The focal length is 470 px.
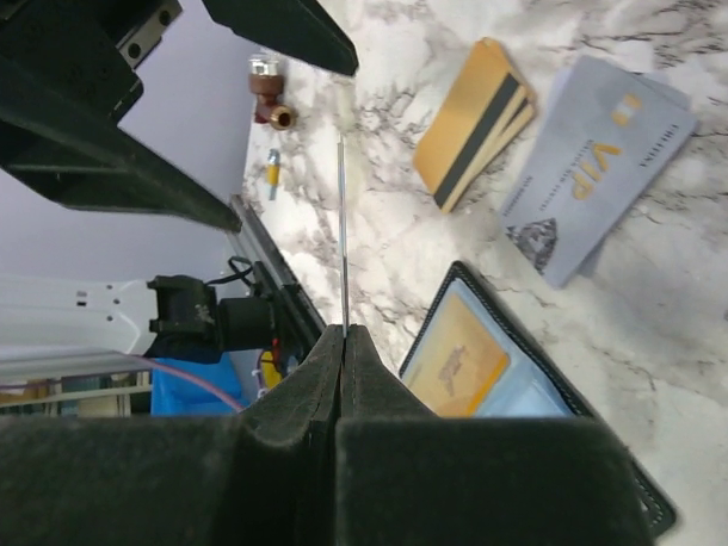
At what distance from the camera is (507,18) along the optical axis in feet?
0.802

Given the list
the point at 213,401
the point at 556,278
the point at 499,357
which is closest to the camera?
the point at 556,278

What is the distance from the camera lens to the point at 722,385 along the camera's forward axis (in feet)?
0.526

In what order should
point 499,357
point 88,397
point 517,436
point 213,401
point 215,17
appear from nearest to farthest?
point 517,436
point 215,17
point 499,357
point 213,401
point 88,397

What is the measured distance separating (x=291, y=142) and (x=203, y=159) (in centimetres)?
25.8

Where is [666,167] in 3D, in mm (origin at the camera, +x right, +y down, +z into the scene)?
(115, -40, 176)

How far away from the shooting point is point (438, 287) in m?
0.299

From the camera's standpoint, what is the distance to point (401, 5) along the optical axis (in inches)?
13.05

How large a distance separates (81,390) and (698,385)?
2.961m

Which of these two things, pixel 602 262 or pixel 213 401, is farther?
pixel 213 401

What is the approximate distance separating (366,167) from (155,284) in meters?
0.261

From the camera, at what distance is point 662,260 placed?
0.177 metres

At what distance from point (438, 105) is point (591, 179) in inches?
5.06

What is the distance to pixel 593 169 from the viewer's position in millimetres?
198

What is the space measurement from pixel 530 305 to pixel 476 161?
8.5 centimetres

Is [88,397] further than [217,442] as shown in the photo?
Yes

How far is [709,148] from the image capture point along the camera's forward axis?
0.534 ft

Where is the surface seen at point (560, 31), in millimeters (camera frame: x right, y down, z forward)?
(92, -113, 216)

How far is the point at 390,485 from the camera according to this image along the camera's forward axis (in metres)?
0.031

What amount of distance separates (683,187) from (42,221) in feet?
2.544

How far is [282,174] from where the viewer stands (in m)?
0.556

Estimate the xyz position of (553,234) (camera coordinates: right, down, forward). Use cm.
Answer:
(8.8, -1.8, 21.6)

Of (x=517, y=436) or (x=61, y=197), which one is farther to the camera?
(x=61, y=197)
